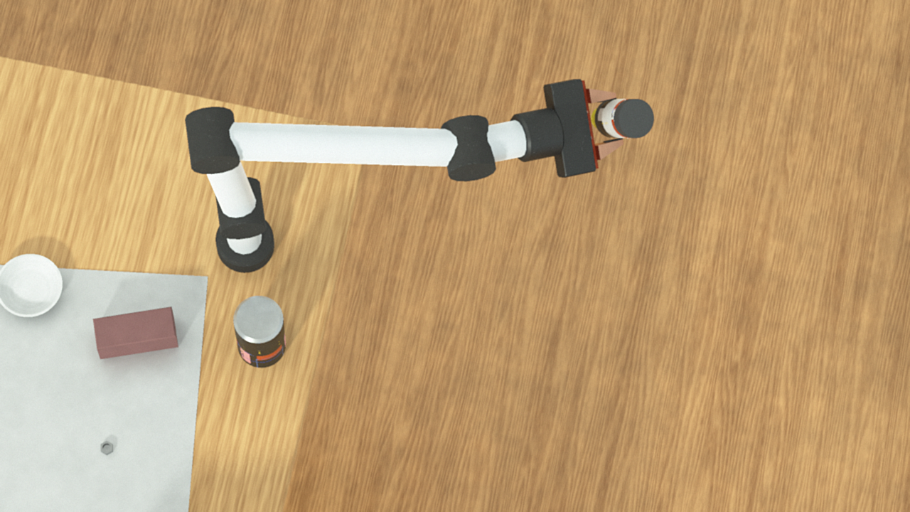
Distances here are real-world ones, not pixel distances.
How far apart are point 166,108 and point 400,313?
3.143 feet

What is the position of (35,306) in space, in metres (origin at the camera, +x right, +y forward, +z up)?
(-0.574, 3.747, -0.069)

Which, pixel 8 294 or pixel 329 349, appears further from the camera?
pixel 329 349

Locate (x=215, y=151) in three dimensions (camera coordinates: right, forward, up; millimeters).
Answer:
(-295, 3368, 129)

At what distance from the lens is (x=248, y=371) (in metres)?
3.73

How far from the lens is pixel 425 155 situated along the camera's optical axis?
11.271ft

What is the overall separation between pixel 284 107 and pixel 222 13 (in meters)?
0.21

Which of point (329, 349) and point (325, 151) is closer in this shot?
point (325, 151)

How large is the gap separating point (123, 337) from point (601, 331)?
48.55 inches

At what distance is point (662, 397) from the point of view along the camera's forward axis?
467.0 cm

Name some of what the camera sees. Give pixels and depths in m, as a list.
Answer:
- bowl (30, 285): 3.758 m
- can (259, 331): 3.623 m

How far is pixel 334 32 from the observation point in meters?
4.88

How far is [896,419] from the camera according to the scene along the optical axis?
466.8 centimetres

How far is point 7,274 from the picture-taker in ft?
12.32

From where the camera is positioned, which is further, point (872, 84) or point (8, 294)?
point (872, 84)

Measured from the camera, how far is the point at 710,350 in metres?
4.70

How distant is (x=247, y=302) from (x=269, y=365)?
0.420ft

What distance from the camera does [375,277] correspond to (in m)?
4.73
